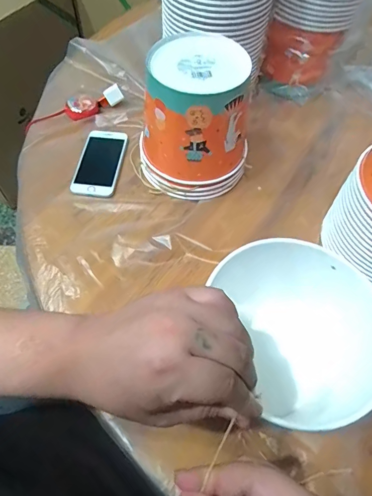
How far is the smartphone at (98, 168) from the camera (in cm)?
57.3
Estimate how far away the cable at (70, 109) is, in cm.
61.8
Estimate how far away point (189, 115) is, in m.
0.439
